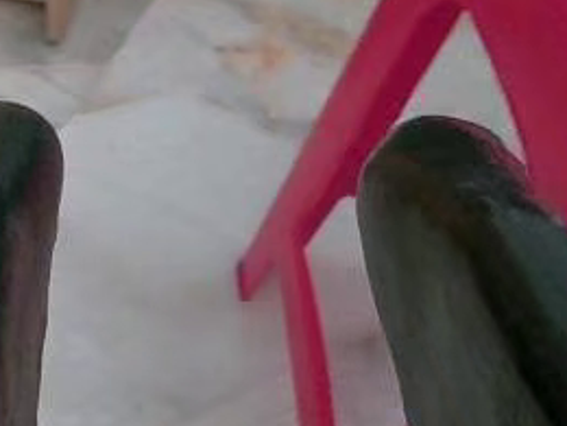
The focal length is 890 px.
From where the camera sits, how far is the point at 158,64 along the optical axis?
0.91 m

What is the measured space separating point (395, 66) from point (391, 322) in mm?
408

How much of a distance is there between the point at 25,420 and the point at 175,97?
0.83 metres

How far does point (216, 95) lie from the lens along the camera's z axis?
89.9cm

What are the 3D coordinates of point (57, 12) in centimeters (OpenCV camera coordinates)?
(-22.9, -20.4, 86.8)

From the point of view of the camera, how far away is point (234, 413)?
697 mm

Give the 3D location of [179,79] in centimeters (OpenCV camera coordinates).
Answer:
(-10.7, -13.7, 90.3)

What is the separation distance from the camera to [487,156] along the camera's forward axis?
0.09m

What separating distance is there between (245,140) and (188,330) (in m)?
0.22

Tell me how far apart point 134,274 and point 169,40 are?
0.30m

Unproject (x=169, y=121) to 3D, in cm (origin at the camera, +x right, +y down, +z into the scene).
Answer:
(-11.3, -9.0, 86.4)

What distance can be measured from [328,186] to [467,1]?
21.4cm

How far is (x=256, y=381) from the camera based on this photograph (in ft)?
2.35

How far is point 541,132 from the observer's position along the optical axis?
0.35 m

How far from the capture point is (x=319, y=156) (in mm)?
609

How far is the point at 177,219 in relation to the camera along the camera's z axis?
0.80 meters

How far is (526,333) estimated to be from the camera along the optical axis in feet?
0.23

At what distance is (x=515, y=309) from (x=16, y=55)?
0.87 m
